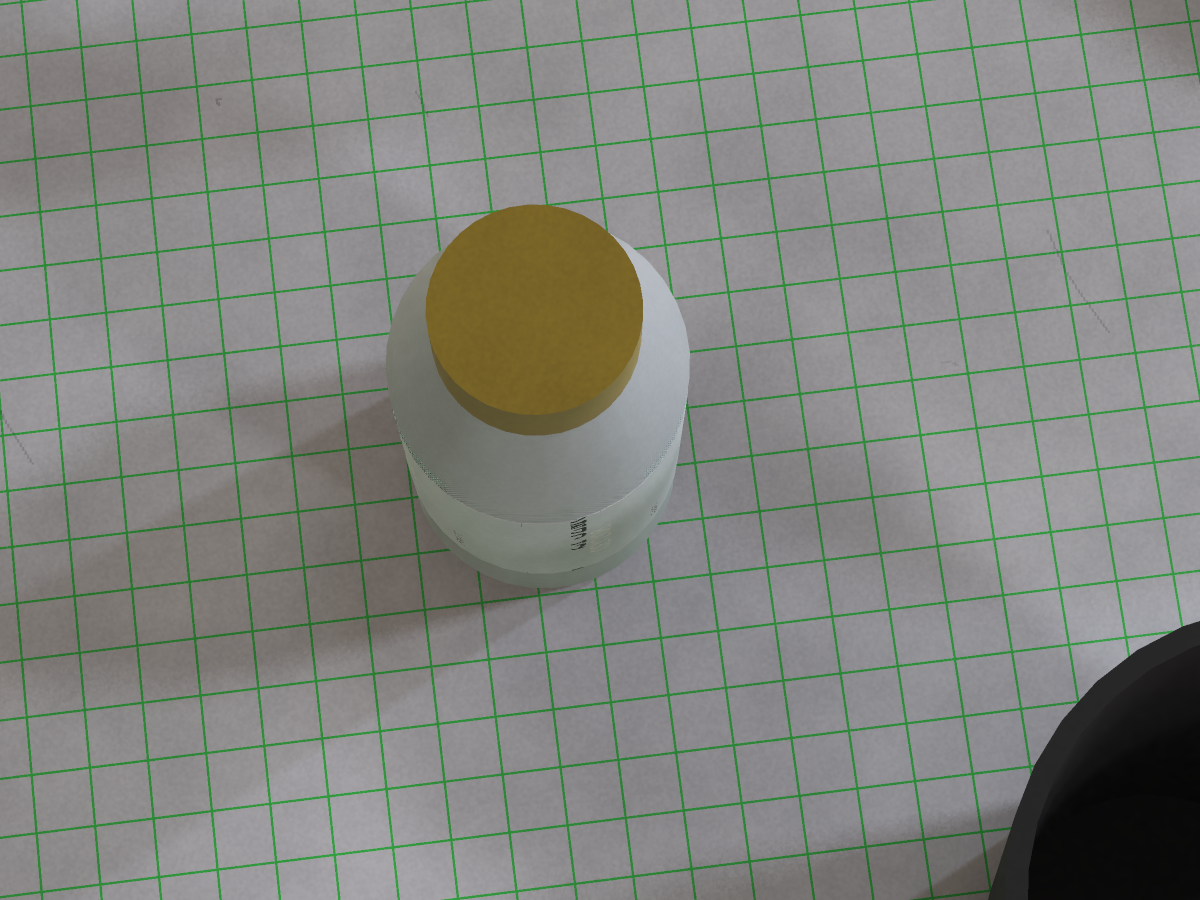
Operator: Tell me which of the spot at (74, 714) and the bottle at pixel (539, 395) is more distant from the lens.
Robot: Farther: the spot at (74, 714)
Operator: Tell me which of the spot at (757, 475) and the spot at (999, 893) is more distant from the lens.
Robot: Farther: the spot at (757, 475)
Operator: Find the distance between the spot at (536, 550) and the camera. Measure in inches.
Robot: Maybe 17.9 in.
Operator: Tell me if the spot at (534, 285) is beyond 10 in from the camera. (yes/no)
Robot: yes
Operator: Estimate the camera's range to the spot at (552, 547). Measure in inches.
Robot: About 17.8 in from the camera.
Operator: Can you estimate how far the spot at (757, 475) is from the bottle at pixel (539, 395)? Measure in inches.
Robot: Just about 4.1 in.
